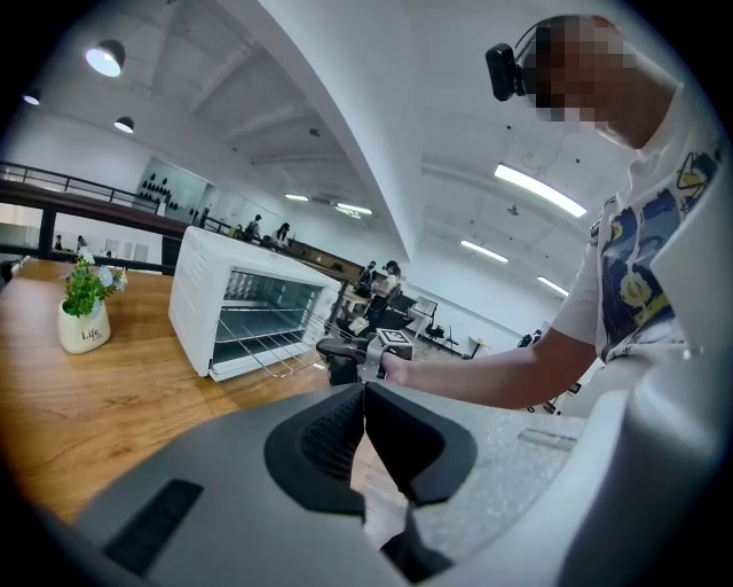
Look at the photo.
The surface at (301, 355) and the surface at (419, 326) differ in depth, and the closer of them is the surface at (301, 355).
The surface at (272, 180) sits 4.92 meters from the camera.
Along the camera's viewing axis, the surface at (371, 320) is 1.92 meters out.
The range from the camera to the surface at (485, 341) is 4.63 meters.
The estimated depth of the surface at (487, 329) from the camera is 4.63 meters.
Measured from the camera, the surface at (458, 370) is 0.26 meters away.
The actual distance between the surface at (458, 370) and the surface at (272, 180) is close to 7.07 meters.
